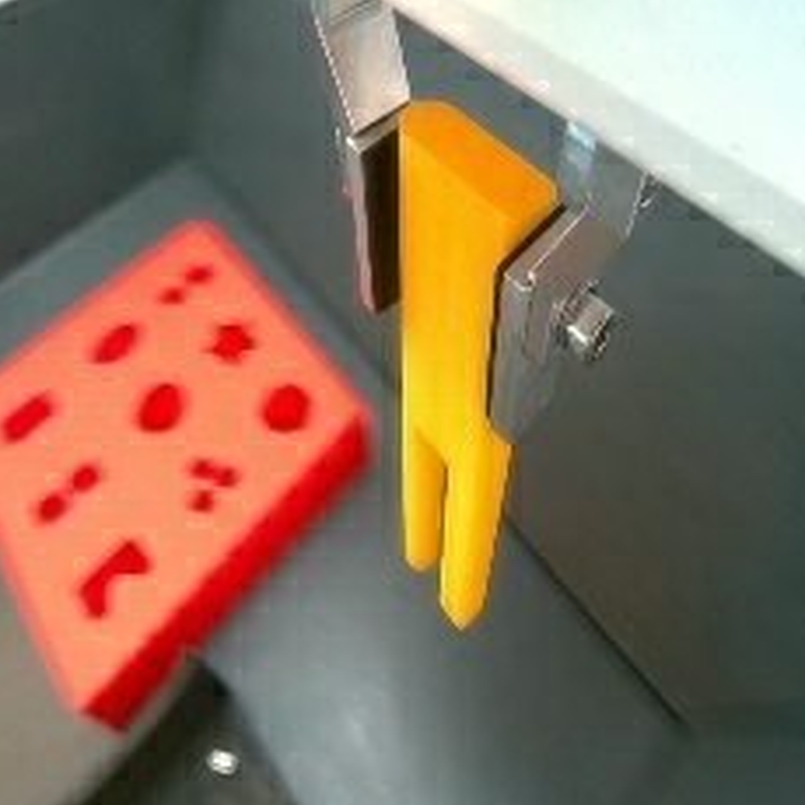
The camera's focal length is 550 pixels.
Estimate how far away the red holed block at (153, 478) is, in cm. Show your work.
Physical size: about 23.5 cm
Edge pixels: (35, 342), (246, 585)
Size in pixels = sqrt((246 - 35)^2 + (585 - 342)^2) = 322 px
Distance = focal length * physical size / size in pixels = 550 * 23.5 / 322 = 40.1 cm
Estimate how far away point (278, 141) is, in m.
0.525
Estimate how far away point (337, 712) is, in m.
0.365
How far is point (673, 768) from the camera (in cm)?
33.6
